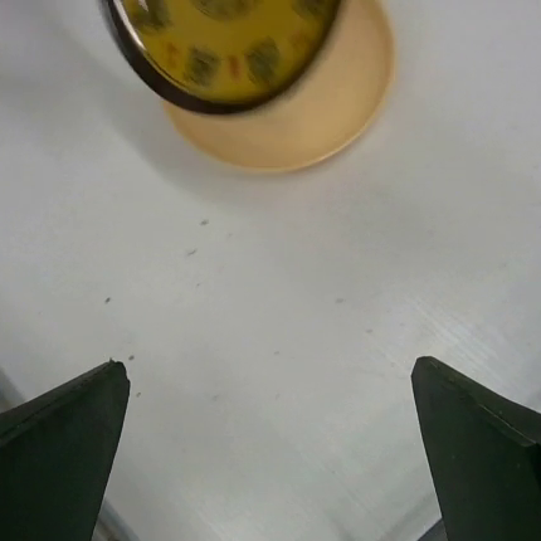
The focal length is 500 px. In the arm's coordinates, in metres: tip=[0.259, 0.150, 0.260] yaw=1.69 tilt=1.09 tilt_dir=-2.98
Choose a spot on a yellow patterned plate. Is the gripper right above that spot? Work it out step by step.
Yellow patterned plate: at (213, 55)
Where the gripper would land: (307, 397)
Error right in the picture ≈ -0.042 m
Error up in the picture ≈ 0.185 m
Picture right, in the arm's axes = (cos(yaw), sin(yaw)) = (cos(1.69), sin(1.69)) = (-0.119, 0.993)
Picture up, in the arm's axes = (-sin(yaw), cos(yaw)) = (-0.993, -0.119)
Move = error right × picture right + error up × picture up = -0.042 × (-0.119, 0.993) + 0.185 × (-0.993, -0.119) = (-0.179, -0.064) m
Goal = tip + move = (0.259, 0.150) + (-0.179, -0.064) = (0.080, 0.086) m
Length of the move = √((-0.179)² + (-0.064)²) = 0.190 m
Lined up (within 0.02 m)? 0.190 ≥ 0.02, so no
